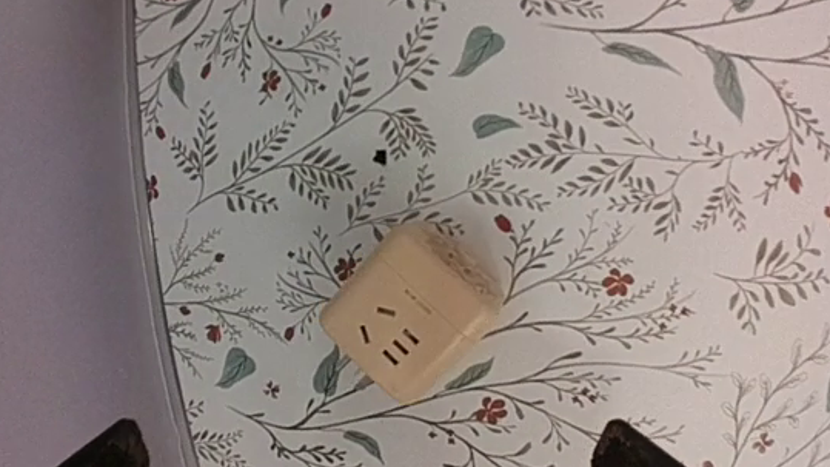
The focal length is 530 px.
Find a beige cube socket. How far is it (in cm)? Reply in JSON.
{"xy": [416, 304], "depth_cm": 20.4}
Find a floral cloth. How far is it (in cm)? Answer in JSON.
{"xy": [570, 45], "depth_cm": 24.2}
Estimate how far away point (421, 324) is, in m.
0.204
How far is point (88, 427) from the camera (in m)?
0.277
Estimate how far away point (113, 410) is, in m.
0.299
